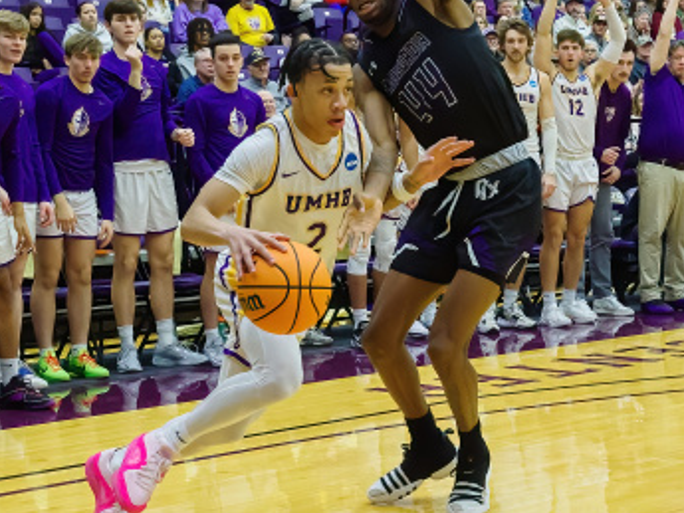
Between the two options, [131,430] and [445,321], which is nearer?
[445,321]

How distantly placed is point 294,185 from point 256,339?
520 millimetres

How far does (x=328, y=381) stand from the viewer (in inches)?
297

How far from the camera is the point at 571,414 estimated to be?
20.8 ft

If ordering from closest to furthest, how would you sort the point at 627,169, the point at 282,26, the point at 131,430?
1. the point at 131,430
2. the point at 627,169
3. the point at 282,26

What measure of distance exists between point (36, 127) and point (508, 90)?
12.3 feet

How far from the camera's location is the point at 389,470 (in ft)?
17.1

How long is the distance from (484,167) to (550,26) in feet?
15.5

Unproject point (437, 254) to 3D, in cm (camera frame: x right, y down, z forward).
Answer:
(33, -1, 459)

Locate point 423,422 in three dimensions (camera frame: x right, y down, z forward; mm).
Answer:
(289, 591, 4741)

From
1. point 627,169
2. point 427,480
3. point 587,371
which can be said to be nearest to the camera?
point 427,480

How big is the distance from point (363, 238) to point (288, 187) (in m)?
0.44

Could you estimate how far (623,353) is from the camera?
830 cm

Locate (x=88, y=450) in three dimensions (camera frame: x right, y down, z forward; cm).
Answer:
(-111, 85, 581)

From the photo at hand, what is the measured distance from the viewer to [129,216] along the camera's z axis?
26.1ft

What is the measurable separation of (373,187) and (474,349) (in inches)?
175

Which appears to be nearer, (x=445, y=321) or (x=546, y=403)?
(x=445, y=321)

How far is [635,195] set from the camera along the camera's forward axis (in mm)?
10548

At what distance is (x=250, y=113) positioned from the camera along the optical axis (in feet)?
27.2

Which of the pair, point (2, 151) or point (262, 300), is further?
point (2, 151)

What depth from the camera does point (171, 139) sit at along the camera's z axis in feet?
29.0

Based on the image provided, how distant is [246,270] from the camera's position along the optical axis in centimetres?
384

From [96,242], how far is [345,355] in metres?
1.75
